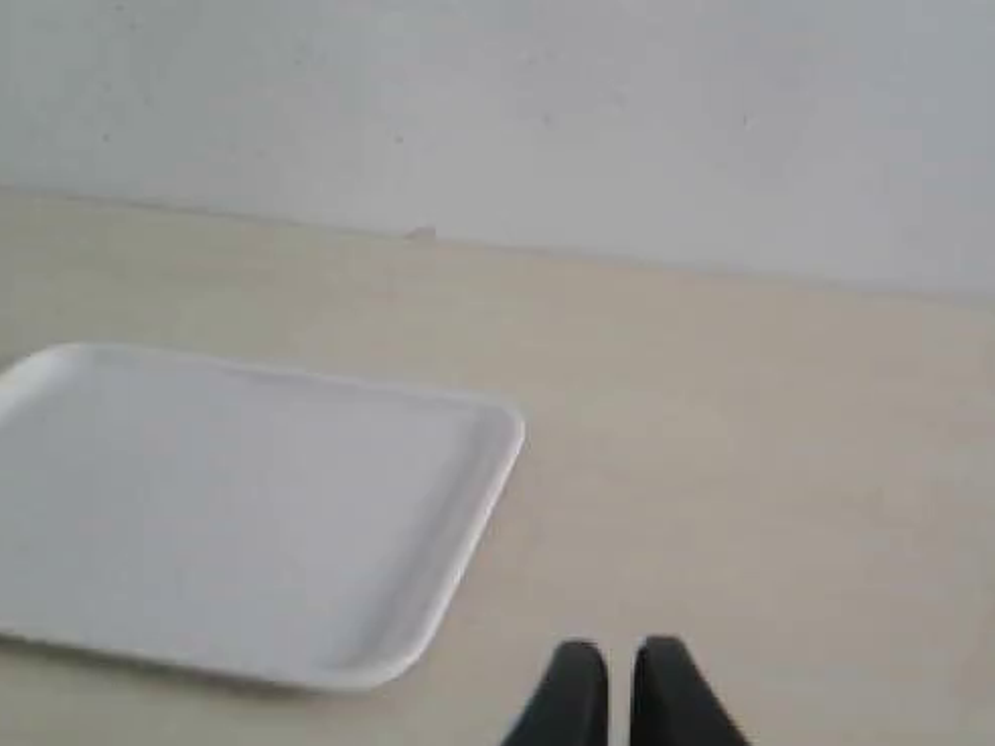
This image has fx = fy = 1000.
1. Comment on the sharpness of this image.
The image is soft and somewhat blurry, with little fine detail.
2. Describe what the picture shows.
A white tray with rounded corners sits empty on a pale beige surface in front of a whitish wall, with two dark gripper fingertips at the bottom edge.
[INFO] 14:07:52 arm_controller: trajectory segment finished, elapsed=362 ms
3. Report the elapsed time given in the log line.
362 ms
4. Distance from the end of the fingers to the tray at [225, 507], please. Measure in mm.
around 365 millimetres
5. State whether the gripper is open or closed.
The gripper looks nearly closed, with just a narrow gap between its two fingertips.
